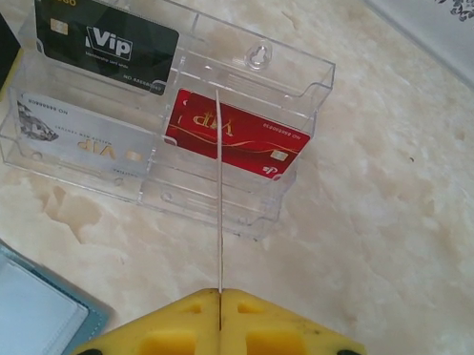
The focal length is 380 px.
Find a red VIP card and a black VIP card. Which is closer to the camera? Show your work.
Red VIP card: pixel (260, 146), depth: about 26.3 cm
Black VIP card: pixel (89, 34), depth: about 23.4 cm
Compare the depths: 23.4 < 26.3
Closer: black VIP card
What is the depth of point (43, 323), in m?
0.22
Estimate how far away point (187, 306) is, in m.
0.08
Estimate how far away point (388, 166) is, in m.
0.36
